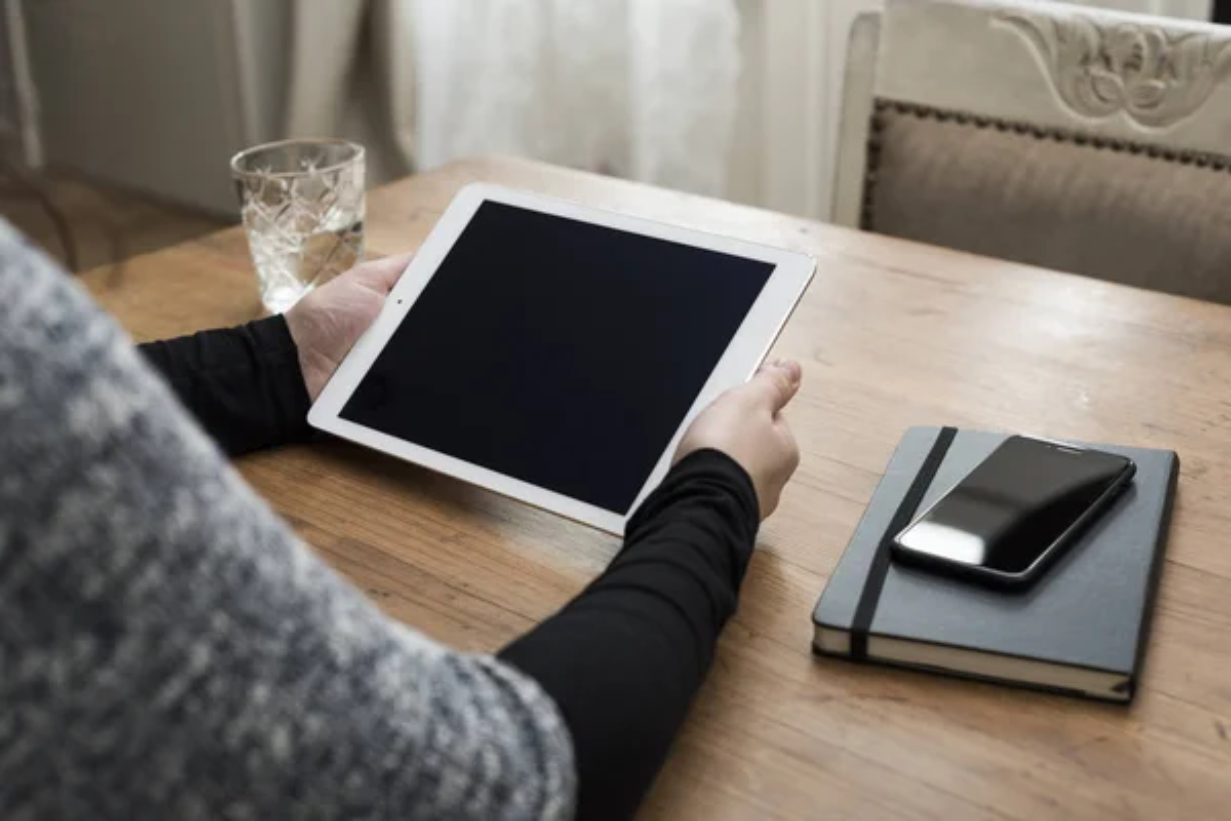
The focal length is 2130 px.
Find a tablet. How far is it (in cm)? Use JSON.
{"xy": [559, 349], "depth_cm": 109.4}
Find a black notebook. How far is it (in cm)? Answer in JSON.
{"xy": [989, 620], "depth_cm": 94.4}
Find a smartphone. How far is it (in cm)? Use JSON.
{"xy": [1016, 512], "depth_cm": 100.7}
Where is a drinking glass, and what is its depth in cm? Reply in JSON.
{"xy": [300, 214], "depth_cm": 129.6}
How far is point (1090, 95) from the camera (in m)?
1.452
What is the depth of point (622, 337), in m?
1.081
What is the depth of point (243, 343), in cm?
116.2
